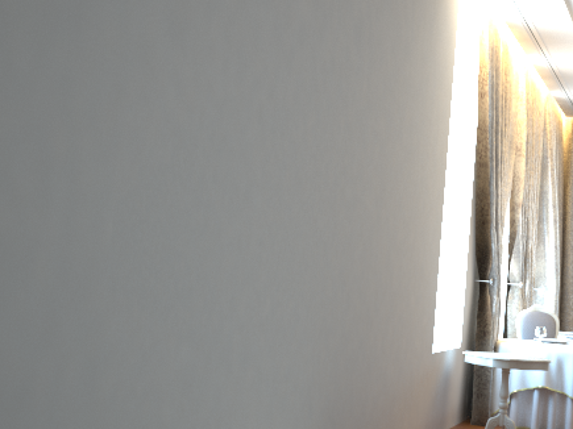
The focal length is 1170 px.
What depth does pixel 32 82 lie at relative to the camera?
3.88 metres

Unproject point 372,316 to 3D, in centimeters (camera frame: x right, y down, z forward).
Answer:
(61, 72, 827)

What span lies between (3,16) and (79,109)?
0.58 meters

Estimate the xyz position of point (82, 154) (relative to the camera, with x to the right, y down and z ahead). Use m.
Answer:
(-0.73, -0.22, 4.23)

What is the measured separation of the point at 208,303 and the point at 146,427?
2.43ft

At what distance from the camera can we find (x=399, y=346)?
30.0 ft

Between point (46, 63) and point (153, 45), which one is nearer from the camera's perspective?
point (46, 63)

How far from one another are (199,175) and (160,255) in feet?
1.62

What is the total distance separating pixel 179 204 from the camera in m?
5.05

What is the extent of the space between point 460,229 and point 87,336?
7.75 meters

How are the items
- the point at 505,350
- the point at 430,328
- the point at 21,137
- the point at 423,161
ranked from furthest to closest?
the point at 505,350 → the point at 430,328 → the point at 423,161 → the point at 21,137

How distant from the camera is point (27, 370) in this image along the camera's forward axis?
3.99 metres

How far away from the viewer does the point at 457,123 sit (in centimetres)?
1180

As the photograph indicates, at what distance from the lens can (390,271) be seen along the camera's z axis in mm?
8697

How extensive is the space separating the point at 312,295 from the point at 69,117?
10.1 ft

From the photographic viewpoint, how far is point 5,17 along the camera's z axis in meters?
3.70

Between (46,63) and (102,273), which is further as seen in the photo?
(102,273)

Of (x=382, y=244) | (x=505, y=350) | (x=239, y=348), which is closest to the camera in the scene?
(x=239, y=348)

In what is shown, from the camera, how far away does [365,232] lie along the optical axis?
26.1ft

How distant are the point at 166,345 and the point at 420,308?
5.01m

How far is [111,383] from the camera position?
458 cm

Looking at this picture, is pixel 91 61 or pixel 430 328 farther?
pixel 430 328

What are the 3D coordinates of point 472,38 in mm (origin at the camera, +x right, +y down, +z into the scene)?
(1900, -1798, 11808)
